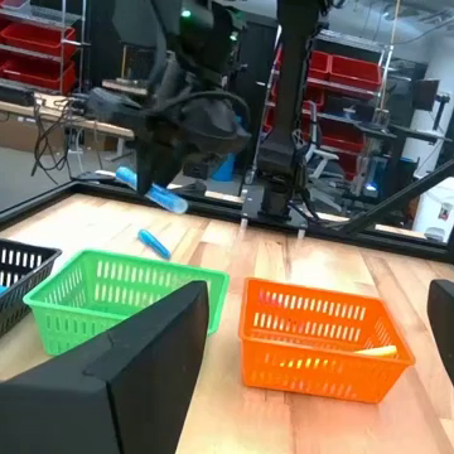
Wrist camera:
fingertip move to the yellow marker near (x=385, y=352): right 7.9 cm, down 17.4 cm and forward 21.3 cm
